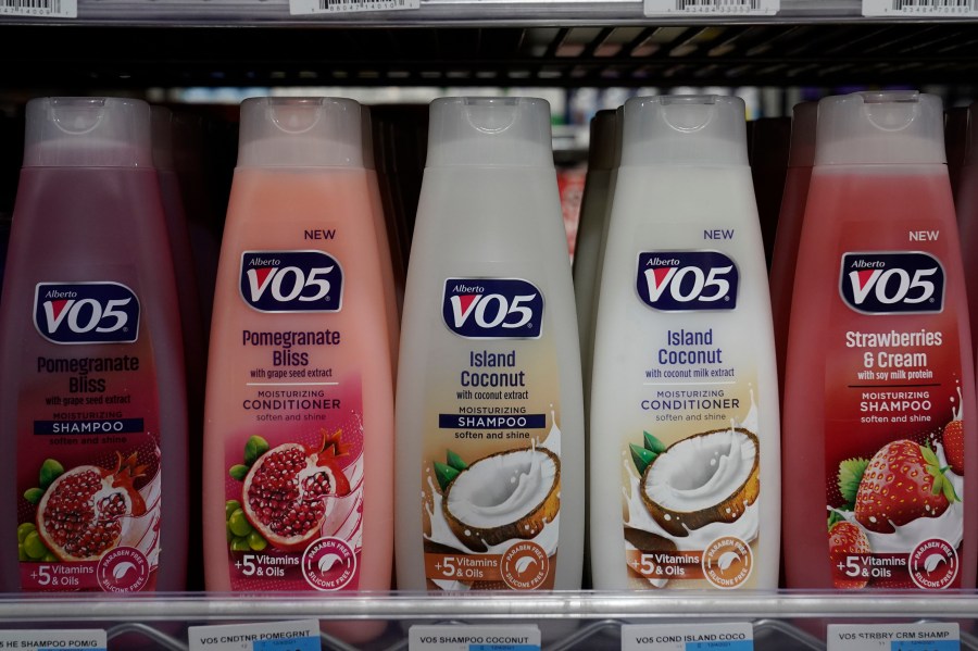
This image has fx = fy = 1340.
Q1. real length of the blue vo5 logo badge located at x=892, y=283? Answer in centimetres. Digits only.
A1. 4.3

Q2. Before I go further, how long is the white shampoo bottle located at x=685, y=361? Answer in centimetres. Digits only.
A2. 20.7

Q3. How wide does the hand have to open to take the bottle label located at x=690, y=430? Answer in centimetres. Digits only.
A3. 5.9

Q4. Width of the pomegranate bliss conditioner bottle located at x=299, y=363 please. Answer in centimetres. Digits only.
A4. 7.3

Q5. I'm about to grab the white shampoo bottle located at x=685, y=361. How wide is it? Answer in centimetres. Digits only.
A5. 7.3

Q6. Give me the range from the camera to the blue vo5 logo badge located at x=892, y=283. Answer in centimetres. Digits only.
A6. 55.7

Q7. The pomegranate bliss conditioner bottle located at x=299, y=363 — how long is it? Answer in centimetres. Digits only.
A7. 20.7

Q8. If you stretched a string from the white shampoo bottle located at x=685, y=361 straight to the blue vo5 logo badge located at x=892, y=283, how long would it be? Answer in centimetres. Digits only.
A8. 9.1

